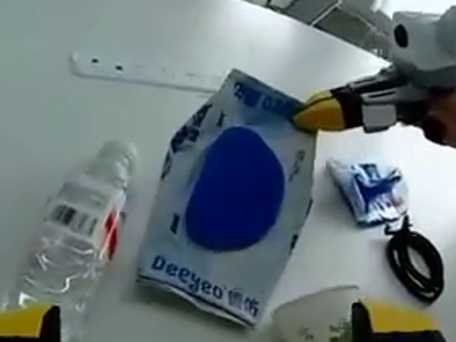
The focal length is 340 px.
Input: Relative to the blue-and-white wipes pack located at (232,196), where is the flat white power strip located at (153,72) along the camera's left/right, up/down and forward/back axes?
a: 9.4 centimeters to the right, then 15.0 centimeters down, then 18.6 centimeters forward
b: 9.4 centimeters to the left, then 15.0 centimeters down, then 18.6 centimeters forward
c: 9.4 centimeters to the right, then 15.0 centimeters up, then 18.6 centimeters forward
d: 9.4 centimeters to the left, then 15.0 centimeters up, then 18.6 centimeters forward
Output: d
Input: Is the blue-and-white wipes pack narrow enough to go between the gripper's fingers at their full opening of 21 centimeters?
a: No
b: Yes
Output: b
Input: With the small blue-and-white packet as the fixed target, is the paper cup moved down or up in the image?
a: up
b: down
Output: a
